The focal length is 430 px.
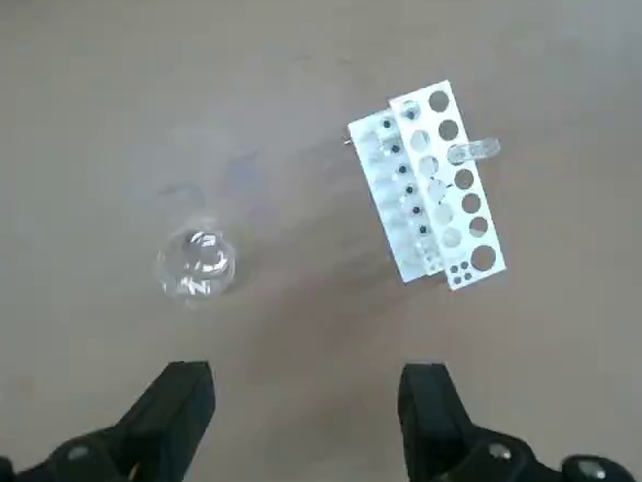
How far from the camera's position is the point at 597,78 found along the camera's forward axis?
0.570 metres

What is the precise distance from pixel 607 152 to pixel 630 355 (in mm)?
311

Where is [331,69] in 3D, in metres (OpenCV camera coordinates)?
(0.013, -0.211, 0.521)

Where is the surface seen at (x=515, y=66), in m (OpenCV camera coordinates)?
(0.259, -0.233, 0.553)

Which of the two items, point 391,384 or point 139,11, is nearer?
point 139,11

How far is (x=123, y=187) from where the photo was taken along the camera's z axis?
50.4 cm

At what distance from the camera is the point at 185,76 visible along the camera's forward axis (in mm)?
500

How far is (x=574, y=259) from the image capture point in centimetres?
59.6

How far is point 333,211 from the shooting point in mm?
541

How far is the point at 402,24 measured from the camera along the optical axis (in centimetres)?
52.7

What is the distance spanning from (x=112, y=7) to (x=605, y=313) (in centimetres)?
76.6

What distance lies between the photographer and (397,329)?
0.570m

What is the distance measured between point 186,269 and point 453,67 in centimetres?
42.3

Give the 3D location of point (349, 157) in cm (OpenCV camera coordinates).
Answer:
(3.6, -10.5, 53.6)

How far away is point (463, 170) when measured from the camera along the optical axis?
46.3cm

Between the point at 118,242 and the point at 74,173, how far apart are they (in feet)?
0.302

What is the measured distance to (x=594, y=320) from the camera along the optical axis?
2.007 ft

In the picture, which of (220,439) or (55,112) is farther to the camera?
(220,439)

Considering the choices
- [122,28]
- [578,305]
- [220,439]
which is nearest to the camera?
[122,28]

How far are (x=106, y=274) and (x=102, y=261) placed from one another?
0.053 ft

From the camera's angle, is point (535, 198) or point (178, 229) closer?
point (178, 229)

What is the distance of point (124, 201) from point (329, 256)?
253 mm

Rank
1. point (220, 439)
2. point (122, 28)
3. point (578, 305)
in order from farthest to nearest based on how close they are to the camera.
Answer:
point (578, 305)
point (220, 439)
point (122, 28)
